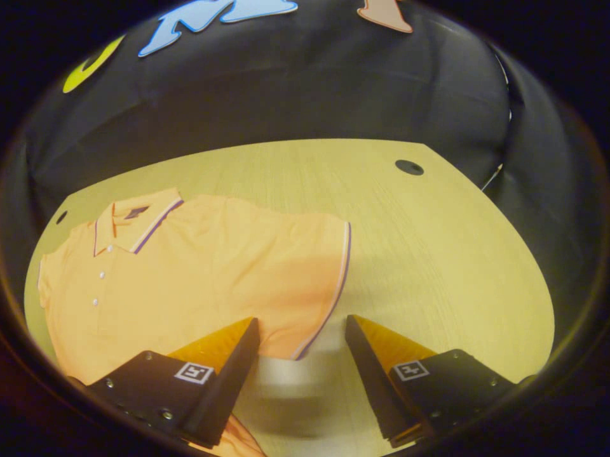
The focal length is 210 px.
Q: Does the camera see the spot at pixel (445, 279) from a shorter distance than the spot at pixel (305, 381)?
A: No
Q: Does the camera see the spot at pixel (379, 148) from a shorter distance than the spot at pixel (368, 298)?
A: No
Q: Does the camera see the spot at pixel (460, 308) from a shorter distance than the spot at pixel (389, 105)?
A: Yes
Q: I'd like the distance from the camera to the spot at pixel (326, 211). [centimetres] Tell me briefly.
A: About 23.0 cm.
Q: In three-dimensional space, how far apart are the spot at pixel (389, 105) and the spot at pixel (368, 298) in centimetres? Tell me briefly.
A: Approximately 44.6 cm.
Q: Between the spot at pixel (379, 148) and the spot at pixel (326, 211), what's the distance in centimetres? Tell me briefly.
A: 25.8 cm or so.
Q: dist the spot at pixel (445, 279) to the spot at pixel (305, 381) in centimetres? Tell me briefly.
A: ~15.6 cm
